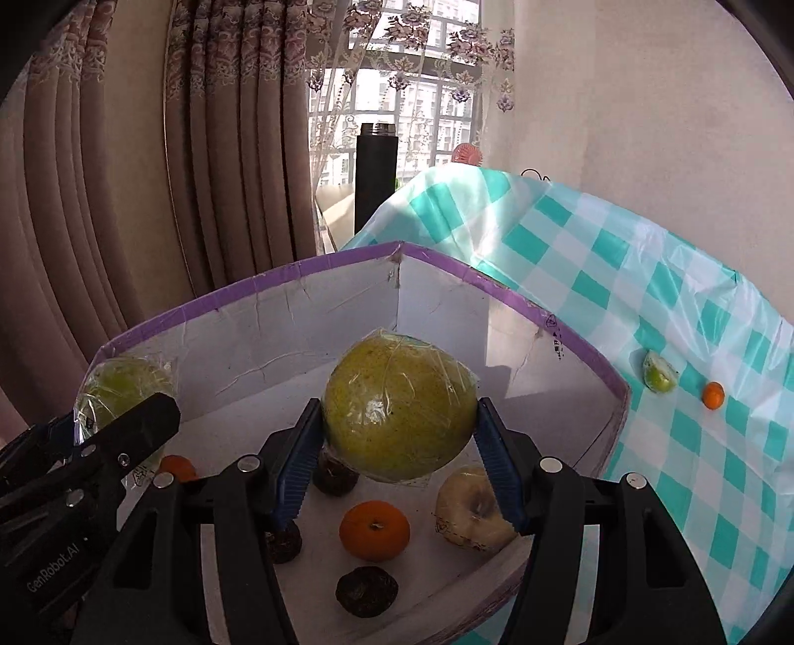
[INFO] measured depth of the yellow-green fruit at column 401, row 402: 9.8 cm
[INFO] the yellow-green fruit at column 401, row 402 grip opening: 5.7 cm
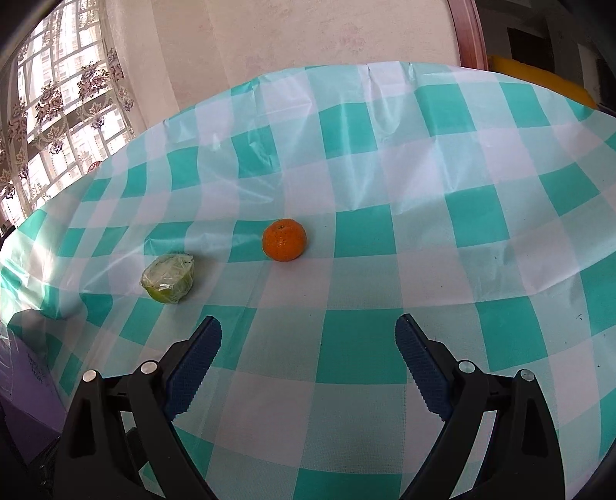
[INFO] measured depth of the orange: 20.4 cm
[INFO] the orange grip opening: 4.1 cm
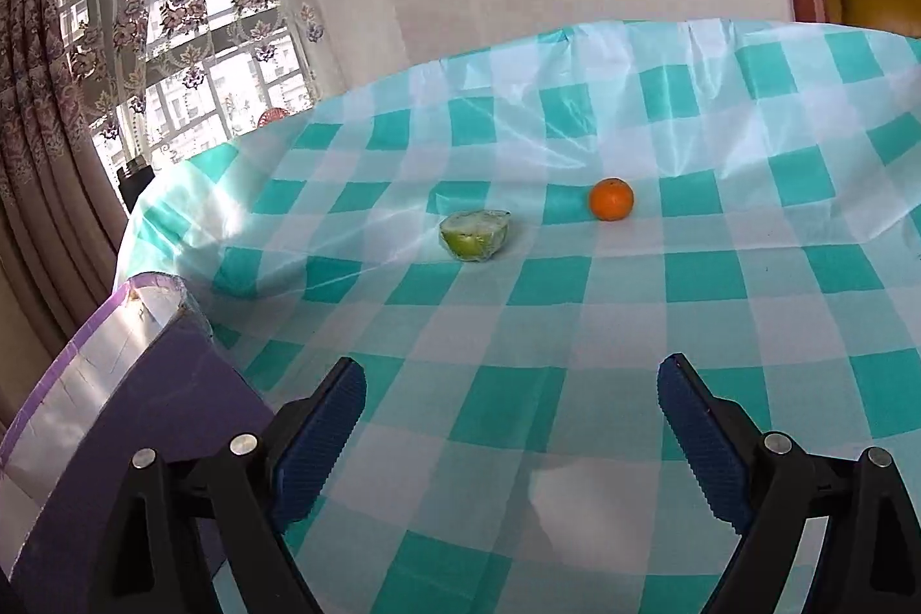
[INFO] measured depth of the teal-and-white checked plastic cloth: 24.8 cm
